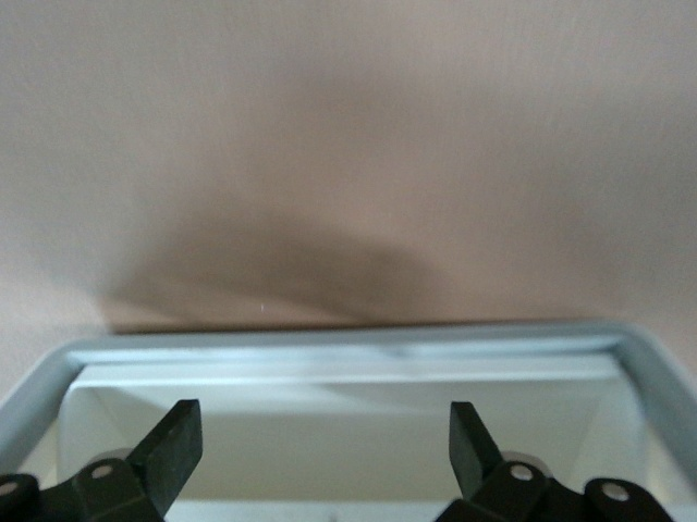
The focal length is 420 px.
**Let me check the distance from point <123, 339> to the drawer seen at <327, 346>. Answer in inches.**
4.2

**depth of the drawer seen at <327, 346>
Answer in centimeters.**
19.4

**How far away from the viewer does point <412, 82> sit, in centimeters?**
14.3

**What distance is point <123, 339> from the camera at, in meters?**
0.212

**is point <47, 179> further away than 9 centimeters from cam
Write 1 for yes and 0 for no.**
1

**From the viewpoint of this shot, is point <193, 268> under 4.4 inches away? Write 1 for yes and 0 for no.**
0

